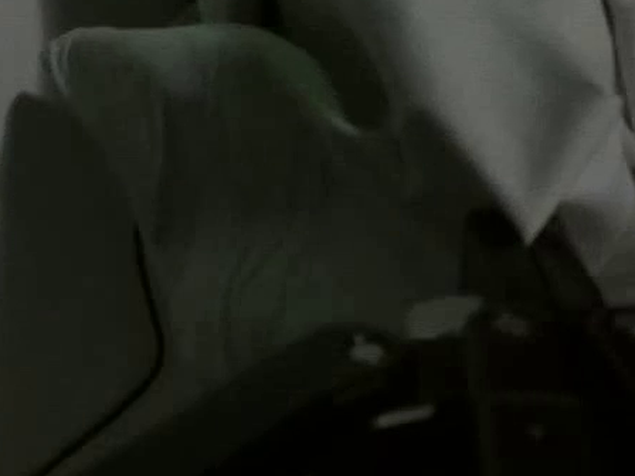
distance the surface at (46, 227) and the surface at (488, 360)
roughly 44.6 centimeters

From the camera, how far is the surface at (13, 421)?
About 56.4 centimeters from the camera.

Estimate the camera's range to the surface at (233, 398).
It's about 11.2 centimeters away.

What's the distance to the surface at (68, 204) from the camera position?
Somewhere near 53.5 centimeters.

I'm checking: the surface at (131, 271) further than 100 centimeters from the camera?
No.

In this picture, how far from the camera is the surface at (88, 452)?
Maybe 57.8 centimeters.

